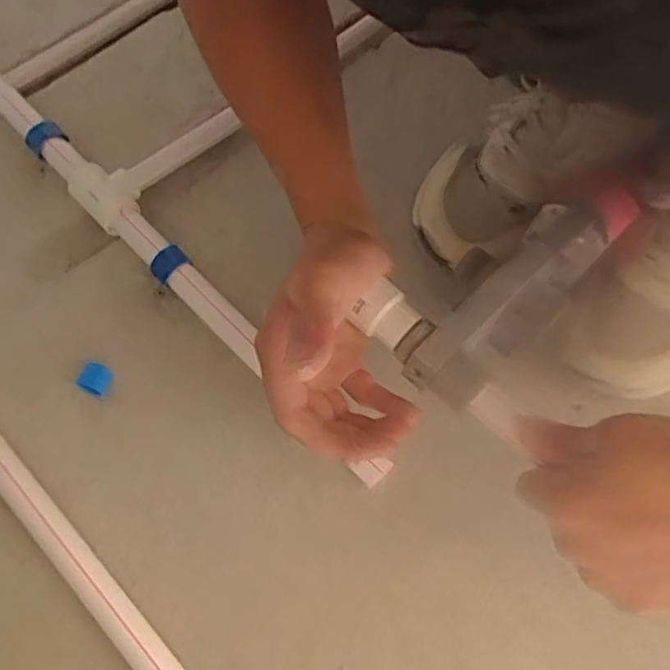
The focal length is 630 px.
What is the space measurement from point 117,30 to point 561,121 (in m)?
0.463

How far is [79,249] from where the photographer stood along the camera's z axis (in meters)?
0.560

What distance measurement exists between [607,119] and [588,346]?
16.6cm

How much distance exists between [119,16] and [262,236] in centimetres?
31.6

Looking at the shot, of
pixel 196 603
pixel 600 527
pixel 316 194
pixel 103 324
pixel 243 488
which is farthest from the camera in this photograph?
pixel 103 324

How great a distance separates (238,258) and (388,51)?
0.899 feet

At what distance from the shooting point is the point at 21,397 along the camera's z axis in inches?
18.93

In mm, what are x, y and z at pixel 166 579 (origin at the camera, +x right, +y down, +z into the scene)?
(-122, 177, 435)

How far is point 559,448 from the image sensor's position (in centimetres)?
33.4

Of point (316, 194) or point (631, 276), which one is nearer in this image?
point (316, 194)

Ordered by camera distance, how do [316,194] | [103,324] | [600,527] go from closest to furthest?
[600,527]
[316,194]
[103,324]

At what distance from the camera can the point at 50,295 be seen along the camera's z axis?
53.6 centimetres

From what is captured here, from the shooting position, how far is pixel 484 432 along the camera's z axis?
468 mm

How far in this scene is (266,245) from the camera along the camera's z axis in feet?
1.827

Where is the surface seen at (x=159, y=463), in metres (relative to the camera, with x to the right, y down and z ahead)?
(-0.139, 0.102, 0.481)

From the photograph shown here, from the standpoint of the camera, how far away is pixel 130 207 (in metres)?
0.545

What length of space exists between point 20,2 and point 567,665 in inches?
31.35

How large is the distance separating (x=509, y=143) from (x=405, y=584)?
0.347 meters

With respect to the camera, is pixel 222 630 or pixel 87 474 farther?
pixel 87 474

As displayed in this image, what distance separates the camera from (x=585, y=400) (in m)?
0.491

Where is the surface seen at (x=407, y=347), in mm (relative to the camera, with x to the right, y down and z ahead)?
(43, 9, 383)

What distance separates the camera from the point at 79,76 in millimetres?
634
